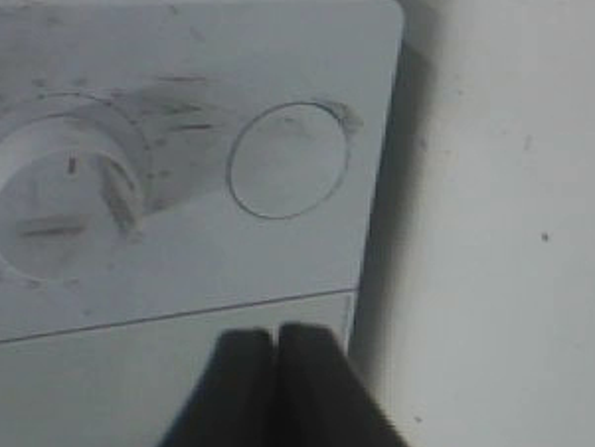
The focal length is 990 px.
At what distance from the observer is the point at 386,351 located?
1.087 feet

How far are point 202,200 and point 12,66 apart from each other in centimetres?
6.4

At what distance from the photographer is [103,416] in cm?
29.0

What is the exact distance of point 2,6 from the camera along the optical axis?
0.219 m

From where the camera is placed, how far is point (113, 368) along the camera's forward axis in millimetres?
282

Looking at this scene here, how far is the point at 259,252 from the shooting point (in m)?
0.280

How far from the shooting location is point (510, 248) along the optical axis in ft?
0.856

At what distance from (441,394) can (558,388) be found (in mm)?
57

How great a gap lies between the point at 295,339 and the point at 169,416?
195mm

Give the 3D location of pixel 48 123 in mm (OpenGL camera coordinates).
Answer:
(-59, 24, -232)

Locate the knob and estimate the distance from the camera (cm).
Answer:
(56, 192), 22.8 cm

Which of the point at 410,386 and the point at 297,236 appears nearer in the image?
the point at 297,236

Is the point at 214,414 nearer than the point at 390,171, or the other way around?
the point at 214,414

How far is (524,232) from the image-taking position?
25.5 centimetres

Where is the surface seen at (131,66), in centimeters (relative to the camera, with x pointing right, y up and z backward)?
(-4.0, 3.8, -23.7)

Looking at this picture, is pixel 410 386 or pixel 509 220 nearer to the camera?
pixel 509 220

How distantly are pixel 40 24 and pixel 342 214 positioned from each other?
0.105 metres

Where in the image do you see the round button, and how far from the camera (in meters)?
[289,159], 0.268 meters

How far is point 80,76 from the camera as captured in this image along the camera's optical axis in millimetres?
233
